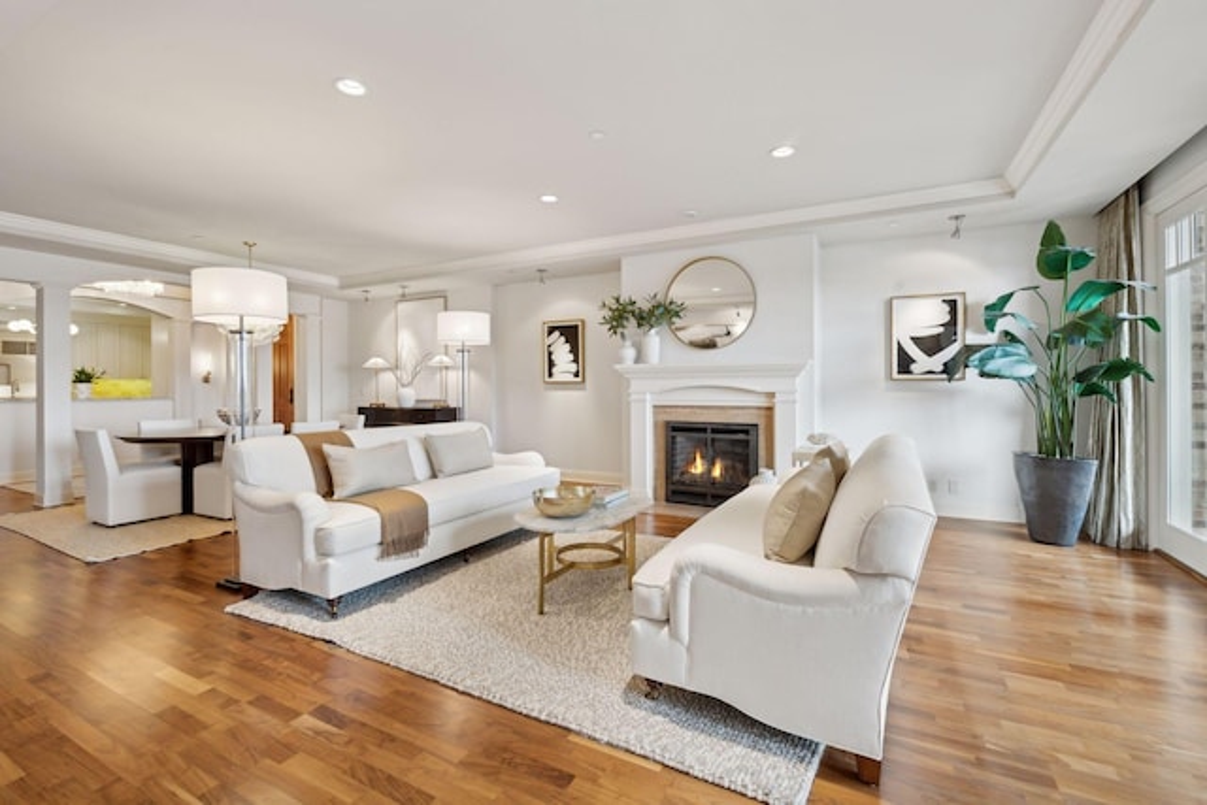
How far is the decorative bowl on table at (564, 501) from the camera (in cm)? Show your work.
Edge pixels: (532, 501), (594, 501)
Actual size: about 31.7 cm
Size in pixels = 594 - 532 = 62 px
Focal length: about 560 px
Depth = focal length * actual size / size in pixels = 560 * 31.7 / 62 = 286.3 cm
